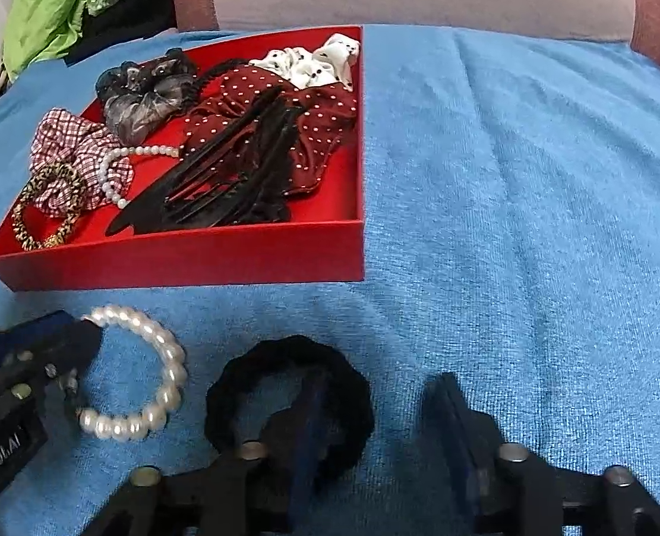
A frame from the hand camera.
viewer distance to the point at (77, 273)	0.15 metres.
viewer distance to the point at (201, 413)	0.12 metres.
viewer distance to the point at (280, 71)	0.23 metres.
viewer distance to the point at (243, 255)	0.14 metres.
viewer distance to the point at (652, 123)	0.21 metres.
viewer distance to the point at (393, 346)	0.13 metres.
